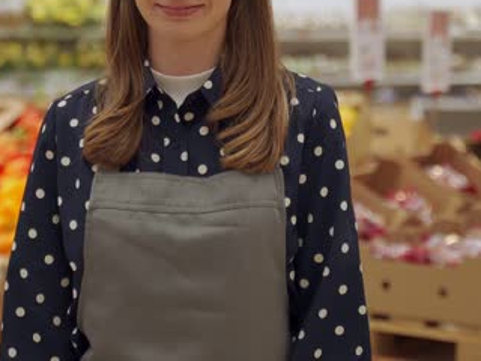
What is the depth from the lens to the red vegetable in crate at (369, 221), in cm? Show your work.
Opposite edges: (361, 204), (361, 239)
Real span across the view ~ 12.7 cm
Apparent span = 239 - 204 = 35 px
Focal length ~ 910 px
Depth = focal length * real span / apparent span = 910 * 12.7 / 35 = 330.2 cm
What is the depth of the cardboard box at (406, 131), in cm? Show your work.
Opposite edges: (370, 133), (434, 133)
Real span across the view ~ 35.8 cm
Apparent span = 434 - 370 = 64 px
Depth = focal length * real span / apparent span = 910 * 35.8 / 64 = 509.0 cm
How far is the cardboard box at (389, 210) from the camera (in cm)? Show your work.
Opposite edges: (351, 183), (419, 226)
Real span across the view ~ 30.9 cm
Apparent span = sqrt((419 - 351)**2 + (226 - 183)**2) = 80 px
Depth = focal length * real span / apparent span = 910 * 30.9 / 80 = 351.5 cm
